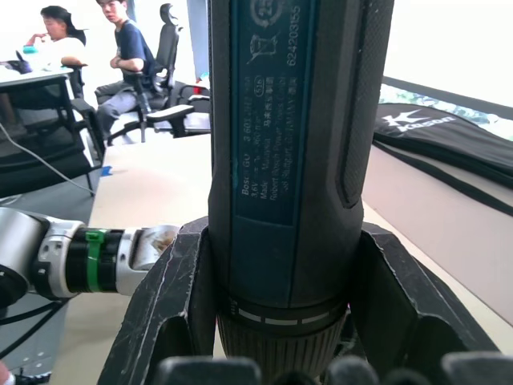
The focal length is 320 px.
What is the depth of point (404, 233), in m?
0.40
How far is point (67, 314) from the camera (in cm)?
30.9
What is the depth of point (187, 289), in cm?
6.1
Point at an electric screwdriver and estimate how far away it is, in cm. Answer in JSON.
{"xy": [296, 78], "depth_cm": 5.7}
